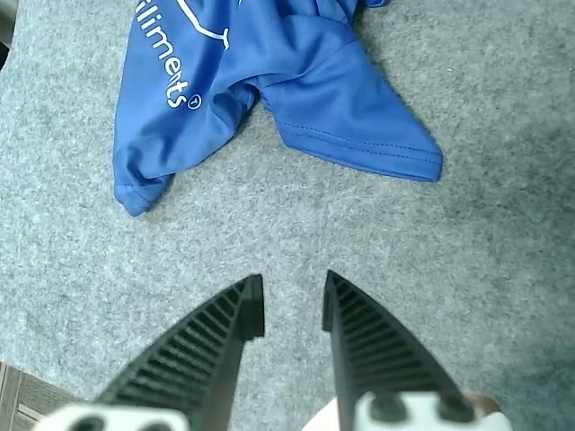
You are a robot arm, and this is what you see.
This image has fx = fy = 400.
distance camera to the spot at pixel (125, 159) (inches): 12.0
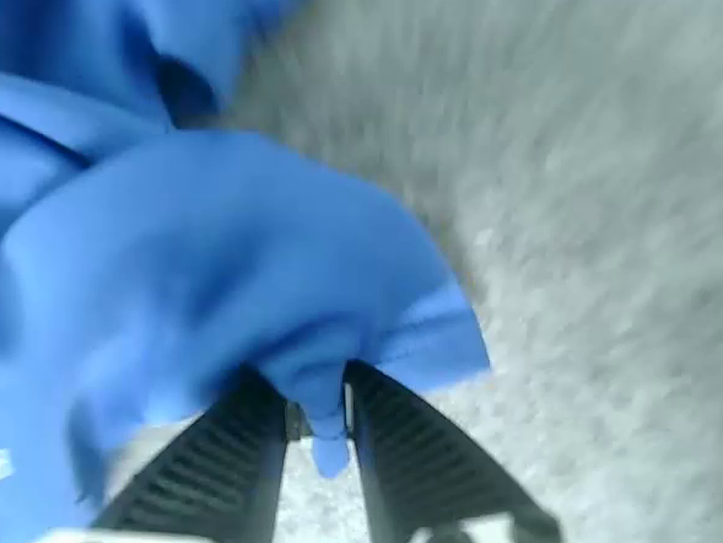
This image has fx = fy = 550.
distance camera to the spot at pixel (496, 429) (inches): 7.2
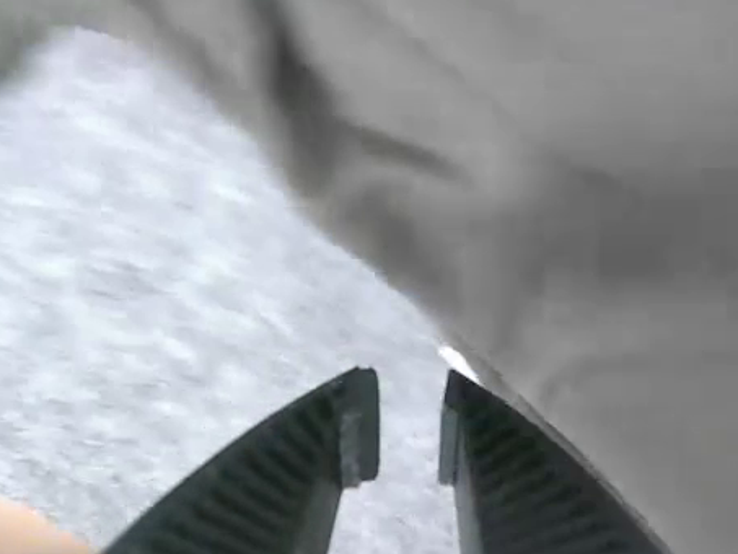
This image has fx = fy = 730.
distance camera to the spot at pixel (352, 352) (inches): 7.3
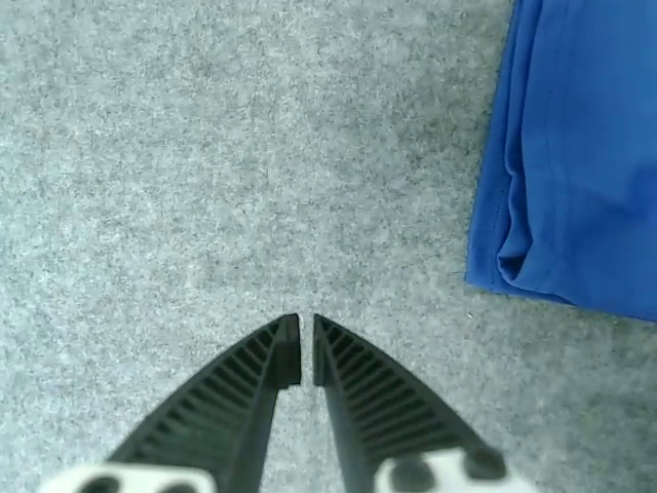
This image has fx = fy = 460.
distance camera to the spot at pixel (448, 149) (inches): 8.7
